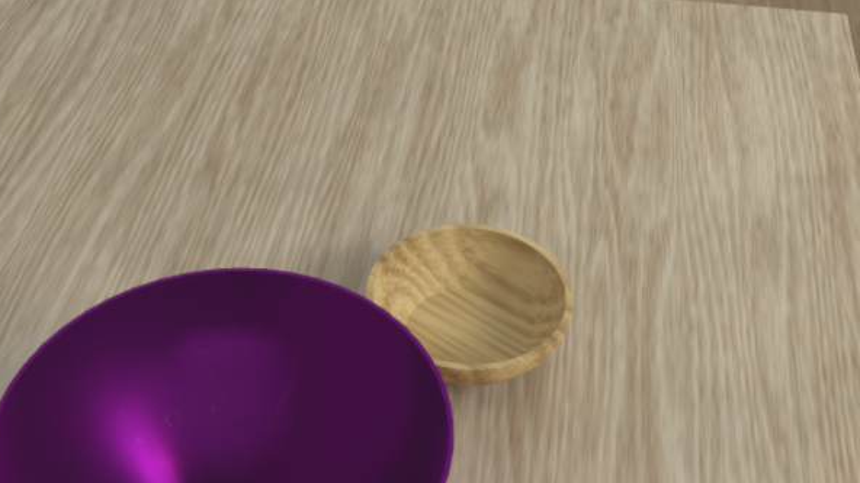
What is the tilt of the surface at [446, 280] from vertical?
about 45 deg
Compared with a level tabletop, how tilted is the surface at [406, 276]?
about 57 deg
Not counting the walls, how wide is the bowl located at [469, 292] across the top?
about 93 mm
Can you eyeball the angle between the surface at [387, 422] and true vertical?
about 31 deg
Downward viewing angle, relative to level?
about 42 deg
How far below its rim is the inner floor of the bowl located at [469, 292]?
about 28 mm
